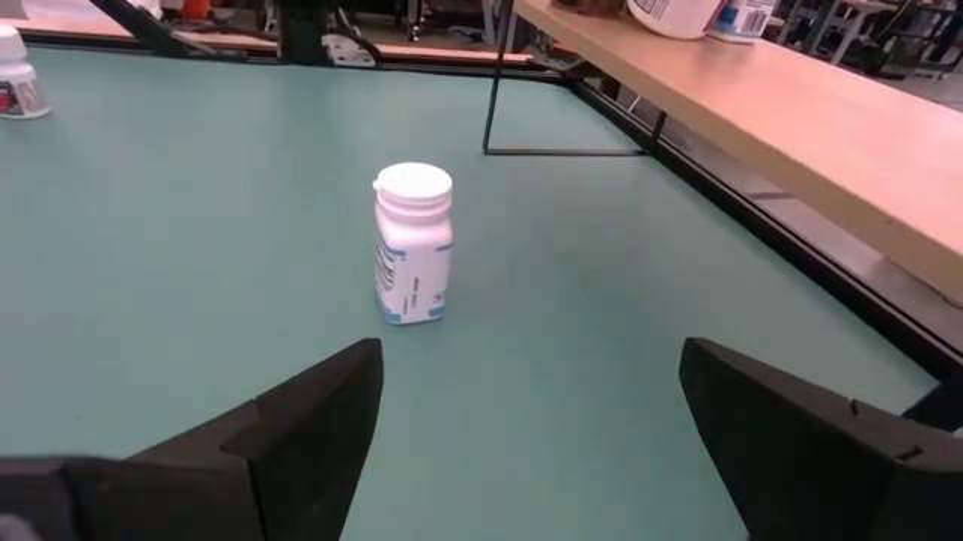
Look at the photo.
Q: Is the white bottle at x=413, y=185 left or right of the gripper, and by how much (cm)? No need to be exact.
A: left: 5
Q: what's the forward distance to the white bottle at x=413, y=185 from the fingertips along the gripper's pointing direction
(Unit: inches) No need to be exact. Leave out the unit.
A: 6
